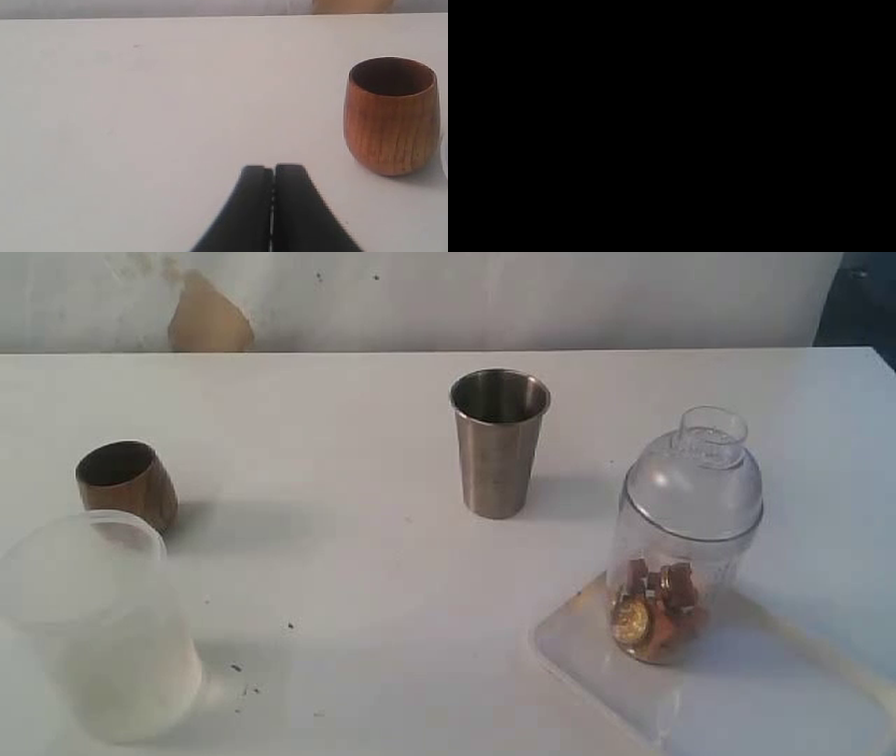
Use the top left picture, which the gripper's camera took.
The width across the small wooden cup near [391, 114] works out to 0.07 m.
